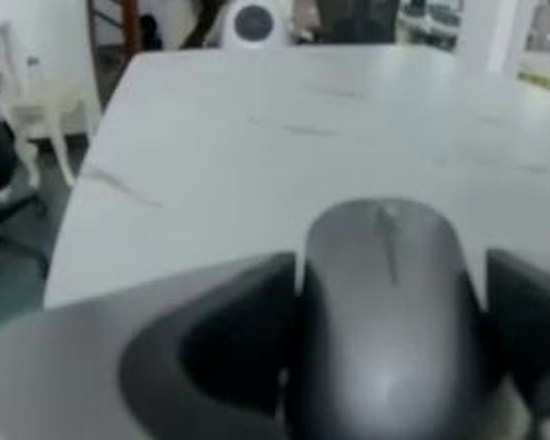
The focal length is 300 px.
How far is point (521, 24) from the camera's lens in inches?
29.17

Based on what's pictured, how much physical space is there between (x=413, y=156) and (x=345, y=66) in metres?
0.302

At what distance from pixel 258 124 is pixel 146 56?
1.150 feet

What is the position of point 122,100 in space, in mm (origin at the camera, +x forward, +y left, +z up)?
(363, 196, 131)

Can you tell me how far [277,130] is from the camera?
297 mm

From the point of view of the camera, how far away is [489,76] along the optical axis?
0.436m

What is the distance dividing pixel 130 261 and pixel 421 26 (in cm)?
646.0

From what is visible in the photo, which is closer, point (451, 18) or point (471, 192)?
point (471, 192)

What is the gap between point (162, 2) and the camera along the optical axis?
319.9 centimetres

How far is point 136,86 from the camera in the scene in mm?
399

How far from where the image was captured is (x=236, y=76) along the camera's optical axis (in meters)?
0.426

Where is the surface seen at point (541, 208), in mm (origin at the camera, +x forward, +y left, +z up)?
(174, -195, -7)

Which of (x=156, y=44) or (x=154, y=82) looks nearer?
(x=154, y=82)

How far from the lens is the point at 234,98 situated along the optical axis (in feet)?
1.184

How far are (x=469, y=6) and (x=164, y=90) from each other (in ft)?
4.044

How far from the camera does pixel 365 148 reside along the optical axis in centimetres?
26.2

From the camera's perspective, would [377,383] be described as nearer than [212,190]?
Yes
